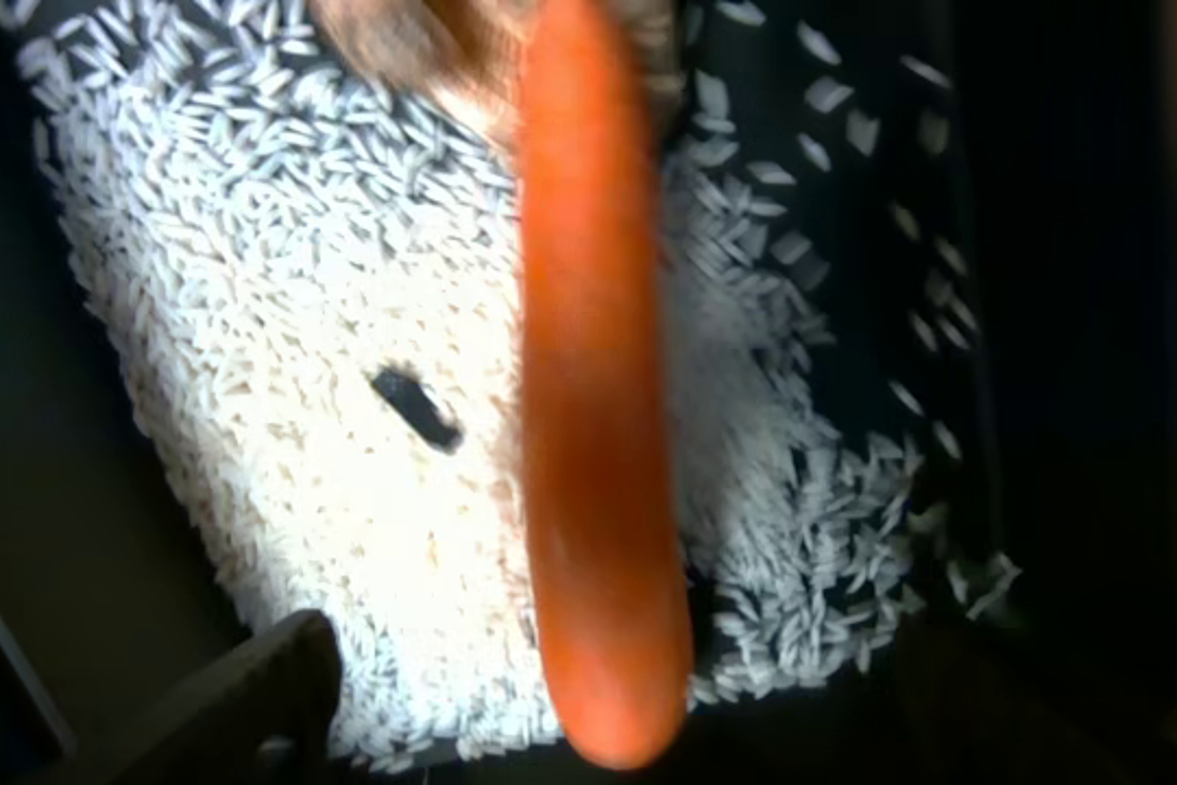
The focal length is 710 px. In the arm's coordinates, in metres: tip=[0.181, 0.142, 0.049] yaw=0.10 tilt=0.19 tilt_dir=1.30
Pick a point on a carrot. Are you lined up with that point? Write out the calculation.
Carrot: pixel (600, 509)
Where the gripper would land: (608, 572)
Error right in the picture: about -0.001 m
Error up in the picture: about 0.011 m
Picture right, in the arm's axes = (cos(yaw), sin(yaw)) = (cos(0.10), sin(0.10)) = (0.995, 0.100)
Picture up, in the arm's axes = (-sin(yaw), cos(yaw)) = (-0.100, 0.995)
Move = error right * picture right + error up * picture up = -0.001 * (0.995, 0.100) + 0.011 * (-0.100, 0.995) = (-0.002, 0.011) m
Target = tip + move = (0.181, 0.142) + (-0.002, 0.011) = (0.179, 0.153) m
Distance to move = sqrt((-0.002)^2 + 0.011^2) = 0.011 m
Lined up (within 0.02 m)? 0.011 < 0.02, so yes
